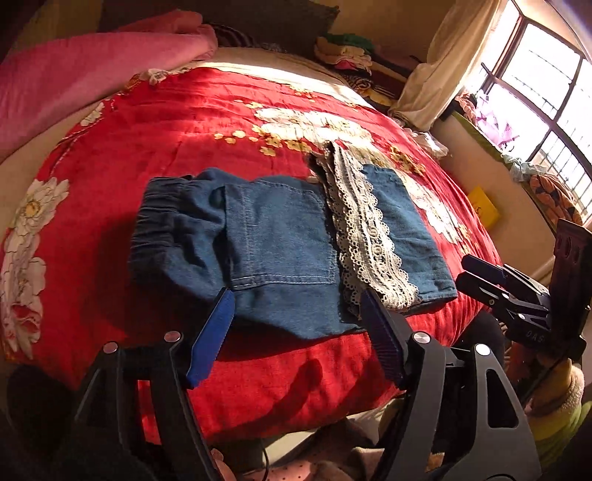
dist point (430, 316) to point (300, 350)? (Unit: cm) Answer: 17.4
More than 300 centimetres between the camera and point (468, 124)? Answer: no
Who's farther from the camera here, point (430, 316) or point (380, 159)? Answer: point (380, 159)
